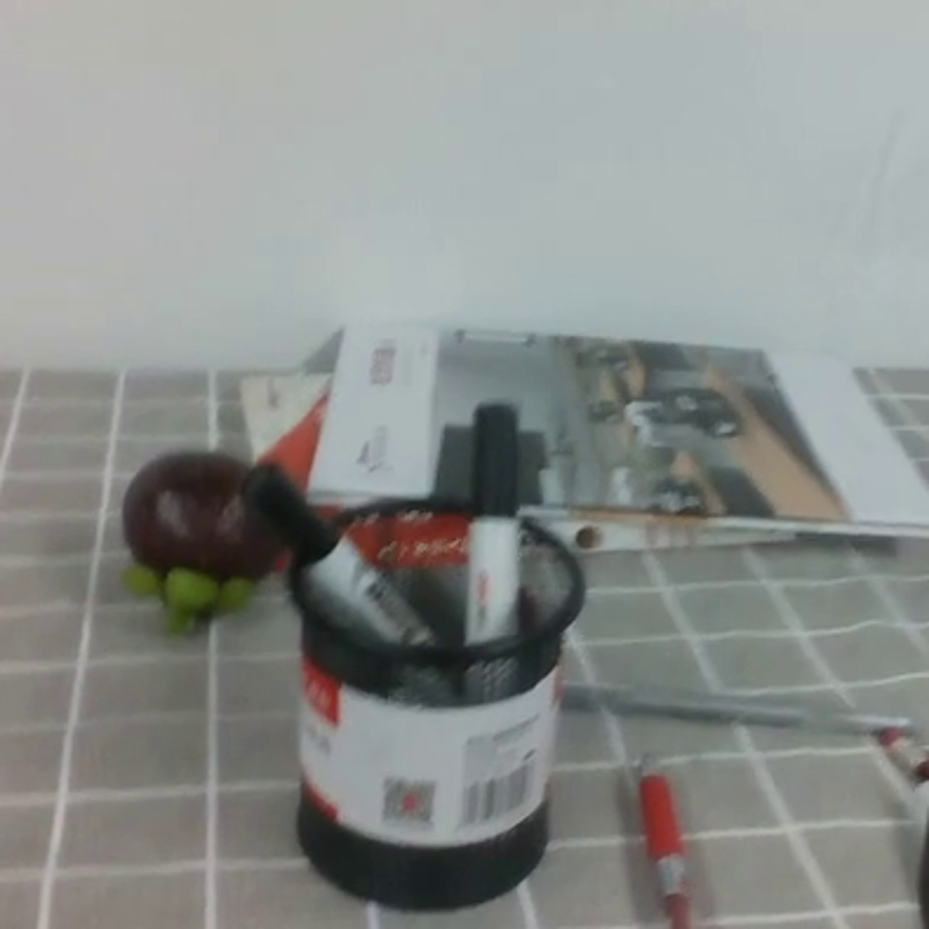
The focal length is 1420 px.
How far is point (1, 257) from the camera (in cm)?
74.2
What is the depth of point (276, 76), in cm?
70.9
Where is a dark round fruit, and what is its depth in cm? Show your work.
Location: (186, 518)
Opposite edges: (201, 452), (201, 572)
Apparent size = 572 - 452 = 120 px
Actual size ~ 5.0 cm
Depth = focal length * actual size / apparent size = 1420 * 5.0 / 120 = 59.2 cm
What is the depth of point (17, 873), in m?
0.443
